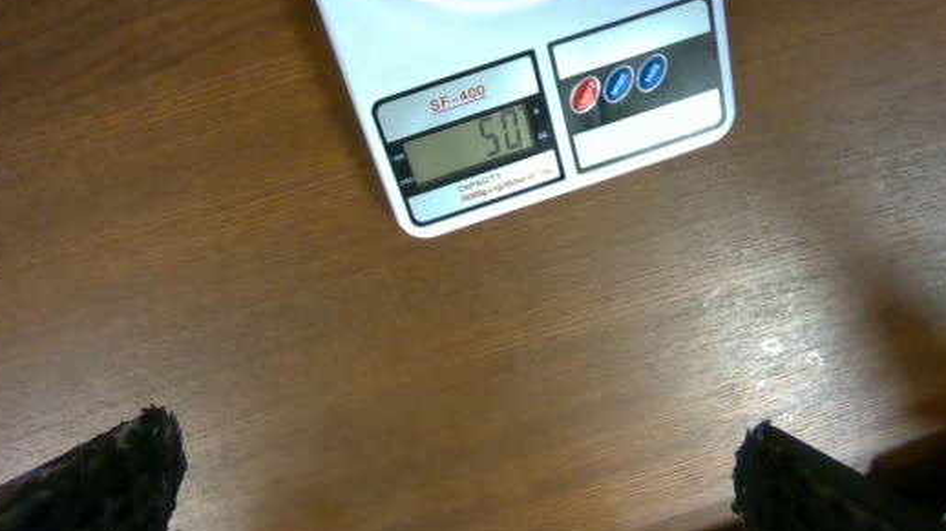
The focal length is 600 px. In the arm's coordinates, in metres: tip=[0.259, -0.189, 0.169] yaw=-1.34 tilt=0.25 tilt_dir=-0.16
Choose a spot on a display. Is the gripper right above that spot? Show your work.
Display: pixel (488, 139)
Where the gripper would land: (430, 237)
Offset right in the image ~ 0.024 m
Offset up in the image ~ 0.043 m
Image right, in the arm's axes = (cos(yaw), sin(yaw)) = (cos(-1.34), sin(-1.34)) = (0.229, -0.973)
Image up, in the arm's axes = (-sin(yaw), cos(yaw)) = (0.973, 0.229)
Move = offset right * image right + offset up * image up = 0.024 * (0.229, -0.973) + 0.043 * (0.973, 0.229) = (0.047, -0.014) m
Goal = tip + move = (0.259, -0.189) + (0.047, -0.014) = (0.306, -0.203) m
Distance to move = sqrt(0.047**2 + (-0.014)**2) = 0.049 m
Lined up (within 0.02 m)? 0.049 >= 0.02, so no
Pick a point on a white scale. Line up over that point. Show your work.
White scale: pixel (532, 50)
Where the gripper would land: (430, 237)
Offset right in the image ~ 0.041 m
Offset up in the image ~ 0.077 m
Image right, in the arm's axes = (cos(yaw), sin(yaw)) = (cos(-1.34), sin(-1.34)) = (0.229, -0.973)
Image up, in the arm's axes = (-sin(yaw), cos(yaw)) = (0.973, 0.229)
Move = offset right * image right + offset up * image up = 0.041 * (0.229, -0.973) + 0.077 * (0.973, 0.229) = (0.084, -0.022) m
Goal = tip + move = (0.259, -0.189) + (0.084, -0.022) = (0.343, -0.211) m
Distance to move = sqrt(0.084**2 + (-0.022)**2) = 0.087 m
Lined up before the move (within 0.02 m)? 0.087 >= 0.02, so no
